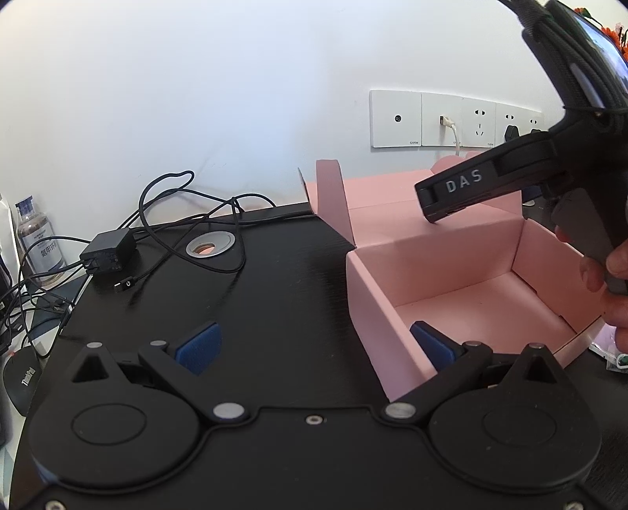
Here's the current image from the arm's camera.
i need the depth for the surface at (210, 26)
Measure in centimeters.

approximately 28.6 centimeters

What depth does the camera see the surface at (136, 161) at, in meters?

approximately 0.351 meters

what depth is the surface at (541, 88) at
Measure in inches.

approximately 16.2 inches

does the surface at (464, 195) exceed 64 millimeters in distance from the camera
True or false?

true

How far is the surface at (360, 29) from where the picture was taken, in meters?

approximately 0.326 meters

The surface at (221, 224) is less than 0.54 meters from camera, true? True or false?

true

